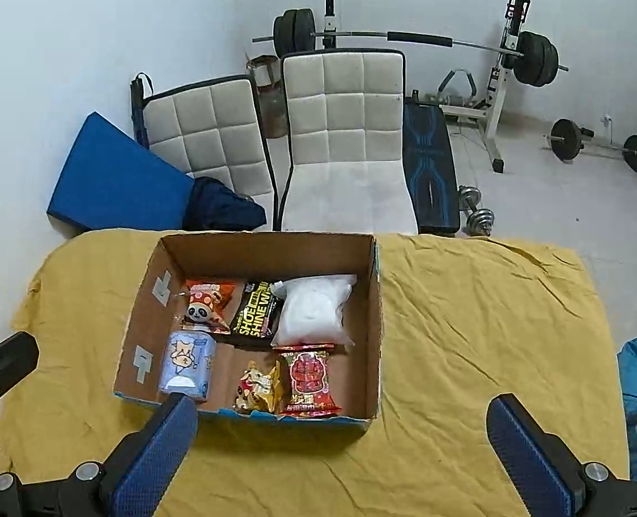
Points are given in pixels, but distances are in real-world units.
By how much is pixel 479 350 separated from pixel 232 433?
381mm

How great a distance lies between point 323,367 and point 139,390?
0.880 feet

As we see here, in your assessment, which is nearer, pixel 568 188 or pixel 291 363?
pixel 291 363

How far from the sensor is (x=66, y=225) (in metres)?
0.71

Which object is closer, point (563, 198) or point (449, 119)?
point (563, 198)

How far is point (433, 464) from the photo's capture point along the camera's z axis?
0.39 meters

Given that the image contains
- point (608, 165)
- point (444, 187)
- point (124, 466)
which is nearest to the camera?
point (124, 466)

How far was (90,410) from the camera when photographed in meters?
0.45

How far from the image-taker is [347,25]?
64.92 inches

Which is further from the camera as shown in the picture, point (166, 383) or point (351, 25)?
point (351, 25)

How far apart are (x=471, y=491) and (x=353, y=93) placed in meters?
1.09

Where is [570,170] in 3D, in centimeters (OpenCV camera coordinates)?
(163.4, -63.6, 182.6)

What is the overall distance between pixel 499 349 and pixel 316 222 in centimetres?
69.7

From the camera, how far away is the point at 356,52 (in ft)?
3.15

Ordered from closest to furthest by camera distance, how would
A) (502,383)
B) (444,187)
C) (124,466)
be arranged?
1. (124,466)
2. (502,383)
3. (444,187)

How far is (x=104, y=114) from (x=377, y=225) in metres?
0.87

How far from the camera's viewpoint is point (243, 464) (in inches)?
15.90

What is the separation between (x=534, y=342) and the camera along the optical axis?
0.47 m

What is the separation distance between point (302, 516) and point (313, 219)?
83.8 centimetres

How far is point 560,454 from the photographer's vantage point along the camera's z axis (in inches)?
2.43

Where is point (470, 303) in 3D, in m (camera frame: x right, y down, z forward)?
(0.243, 0.069, 0.523)

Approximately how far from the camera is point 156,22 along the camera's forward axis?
0.90 meters

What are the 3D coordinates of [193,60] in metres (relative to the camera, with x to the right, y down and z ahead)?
(-0.517, -0.824, 1.216)
